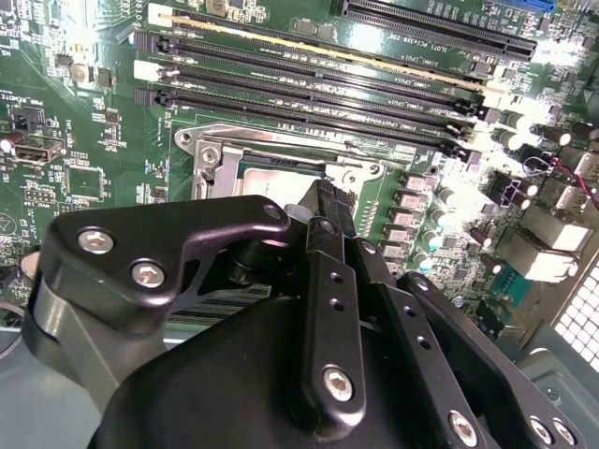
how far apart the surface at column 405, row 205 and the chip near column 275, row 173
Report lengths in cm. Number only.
7.1
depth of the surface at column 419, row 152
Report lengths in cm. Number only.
18.8
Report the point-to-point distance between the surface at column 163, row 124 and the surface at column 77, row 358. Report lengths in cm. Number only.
12.3
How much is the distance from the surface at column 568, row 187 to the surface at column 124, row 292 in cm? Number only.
21.4
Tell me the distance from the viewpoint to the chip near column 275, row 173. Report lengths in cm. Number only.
17.7
